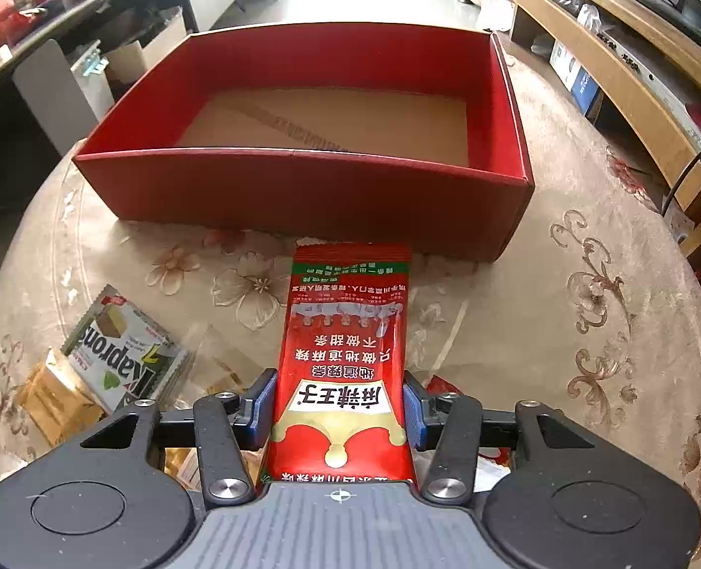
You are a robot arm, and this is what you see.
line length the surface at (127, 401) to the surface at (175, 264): 94 millimeters
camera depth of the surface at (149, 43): 622 millimeters
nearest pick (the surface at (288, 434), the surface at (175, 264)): The surface at (288, 434)
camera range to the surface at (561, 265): 205 millimeters
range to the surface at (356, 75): 286 millimeters
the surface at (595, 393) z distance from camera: 166 millimeters
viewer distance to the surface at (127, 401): 163 millimeters
